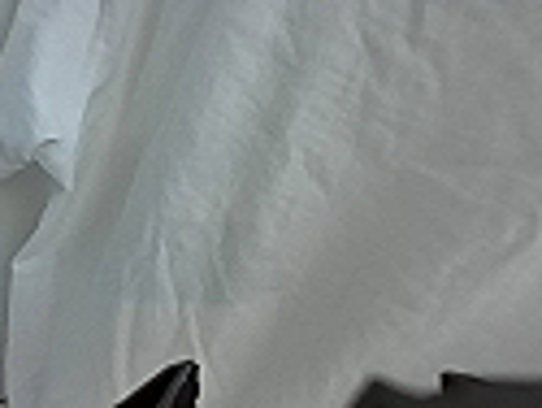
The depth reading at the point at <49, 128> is 9 inches.
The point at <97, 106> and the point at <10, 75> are 2 inches apart.
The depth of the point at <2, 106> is 9 inches.
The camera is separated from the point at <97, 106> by 10 inches.
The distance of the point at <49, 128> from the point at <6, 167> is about 2 inches.
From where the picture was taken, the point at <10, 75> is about 9 inches away.
